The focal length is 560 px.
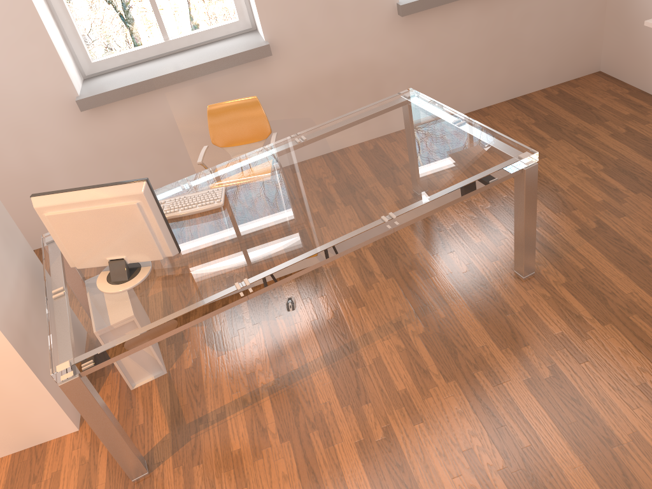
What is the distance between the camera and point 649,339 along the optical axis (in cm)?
256

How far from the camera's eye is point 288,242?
2.41 meters

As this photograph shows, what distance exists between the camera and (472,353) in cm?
270

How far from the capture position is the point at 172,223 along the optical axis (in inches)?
108

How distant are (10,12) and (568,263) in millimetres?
3565

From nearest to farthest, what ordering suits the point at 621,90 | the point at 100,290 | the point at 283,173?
the point at 100,290 → the point at 283,173 → the point at 621,90

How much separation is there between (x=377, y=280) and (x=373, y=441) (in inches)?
40.8

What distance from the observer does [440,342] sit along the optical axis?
2.79 metres

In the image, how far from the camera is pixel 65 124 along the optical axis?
3847 millimetres

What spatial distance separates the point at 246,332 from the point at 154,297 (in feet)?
2.95

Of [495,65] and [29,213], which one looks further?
[495,65]

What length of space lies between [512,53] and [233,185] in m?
2.75

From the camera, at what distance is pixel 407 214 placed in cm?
243

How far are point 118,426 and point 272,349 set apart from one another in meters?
0.88

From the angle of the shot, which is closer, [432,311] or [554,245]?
[432,311]

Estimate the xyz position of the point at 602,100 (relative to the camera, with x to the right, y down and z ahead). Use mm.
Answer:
(2127, -1111, 4351)

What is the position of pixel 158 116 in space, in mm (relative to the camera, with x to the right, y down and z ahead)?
(-1184, -901, 3985)

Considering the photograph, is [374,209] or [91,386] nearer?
[91,386]

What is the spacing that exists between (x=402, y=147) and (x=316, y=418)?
4.55 feet

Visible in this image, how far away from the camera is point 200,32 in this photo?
406 centimetres

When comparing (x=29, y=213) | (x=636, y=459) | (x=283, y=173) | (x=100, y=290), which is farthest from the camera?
(x=29, y=213)

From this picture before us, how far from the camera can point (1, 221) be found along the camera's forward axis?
8.94ft

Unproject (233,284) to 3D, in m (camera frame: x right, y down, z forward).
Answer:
(-0.37, 0.16, 2.27)
